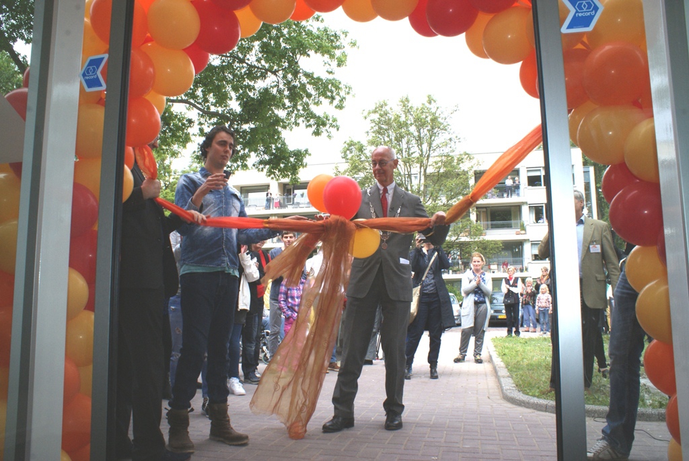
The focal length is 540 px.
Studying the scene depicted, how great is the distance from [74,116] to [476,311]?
7.48 m

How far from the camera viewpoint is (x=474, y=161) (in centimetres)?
2427

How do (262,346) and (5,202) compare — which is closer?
(5,202)

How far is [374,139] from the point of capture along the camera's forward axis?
71.4 feet

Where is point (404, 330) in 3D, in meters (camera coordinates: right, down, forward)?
(0.44, 0.73, 3.94)

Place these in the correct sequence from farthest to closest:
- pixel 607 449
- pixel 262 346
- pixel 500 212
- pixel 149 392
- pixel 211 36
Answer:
pixel 500 212, pixel 262 346, pixel 211 36, pixel 149 392, pixel 607 449

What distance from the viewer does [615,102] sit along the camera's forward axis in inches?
88.8

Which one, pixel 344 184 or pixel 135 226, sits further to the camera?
pixel 344 184

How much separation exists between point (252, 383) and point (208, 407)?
2.82 metres

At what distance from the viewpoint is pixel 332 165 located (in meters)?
25.2

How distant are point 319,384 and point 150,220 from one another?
1477 mm

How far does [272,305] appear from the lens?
23.2ft

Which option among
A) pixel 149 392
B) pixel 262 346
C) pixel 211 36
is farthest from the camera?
pixel 262 346

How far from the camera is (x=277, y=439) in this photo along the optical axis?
140 inches

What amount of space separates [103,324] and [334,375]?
545 cm

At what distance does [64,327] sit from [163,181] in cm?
1991

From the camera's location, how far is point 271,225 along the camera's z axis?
143 inches

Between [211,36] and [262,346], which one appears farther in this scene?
[262,346]

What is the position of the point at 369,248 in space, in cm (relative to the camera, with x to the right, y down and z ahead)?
(17, 13, 379)

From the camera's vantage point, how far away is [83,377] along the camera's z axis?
2.12 m

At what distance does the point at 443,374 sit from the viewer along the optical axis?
7336 millimetres

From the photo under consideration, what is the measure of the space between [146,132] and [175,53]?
56cm

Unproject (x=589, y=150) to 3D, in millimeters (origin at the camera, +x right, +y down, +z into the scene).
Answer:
(1048, -342, 2322)
